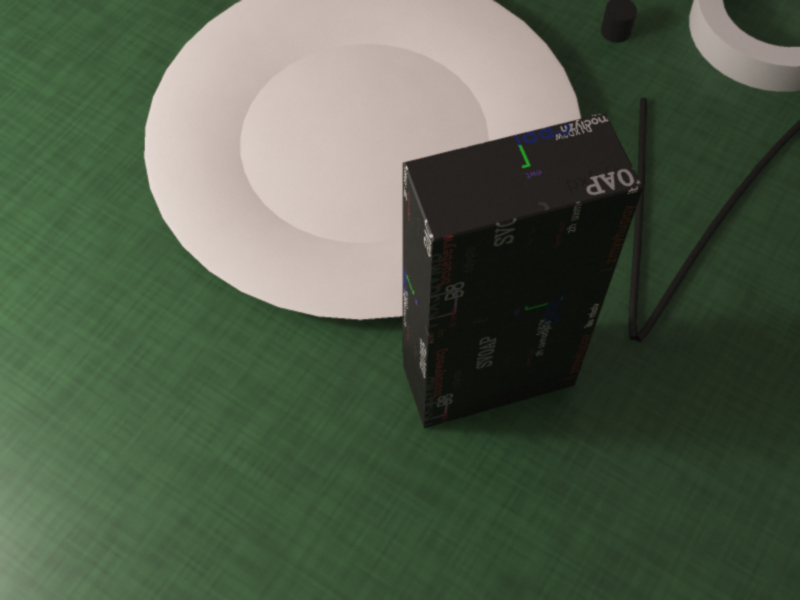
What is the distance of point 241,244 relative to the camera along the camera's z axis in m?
0.61

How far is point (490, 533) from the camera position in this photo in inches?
21.10

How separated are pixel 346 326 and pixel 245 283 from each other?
2.43 inches

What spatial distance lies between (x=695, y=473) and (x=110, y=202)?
0.37 metres

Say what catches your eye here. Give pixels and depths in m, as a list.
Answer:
- cap (618,20): 0.679 m

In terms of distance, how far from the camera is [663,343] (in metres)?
0.59

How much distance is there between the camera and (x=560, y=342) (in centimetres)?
51.8

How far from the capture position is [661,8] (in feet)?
2.33

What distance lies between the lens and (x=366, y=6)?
0.70 metres

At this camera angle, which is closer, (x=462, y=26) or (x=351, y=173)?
(x=351, y=173)

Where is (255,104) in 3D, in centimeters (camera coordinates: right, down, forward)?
(-9.2, -12.4, 66.7)

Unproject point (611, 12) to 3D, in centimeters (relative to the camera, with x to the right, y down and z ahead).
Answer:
(13.7, -18.7, 68.2)

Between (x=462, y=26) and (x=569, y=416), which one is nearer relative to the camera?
(x=569, y=416)

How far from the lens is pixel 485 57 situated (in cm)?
67.7

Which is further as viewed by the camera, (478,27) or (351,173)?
(478,27)

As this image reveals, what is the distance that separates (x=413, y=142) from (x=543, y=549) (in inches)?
10.33

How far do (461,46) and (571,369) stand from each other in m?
0.24

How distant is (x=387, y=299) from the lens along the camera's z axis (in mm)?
587
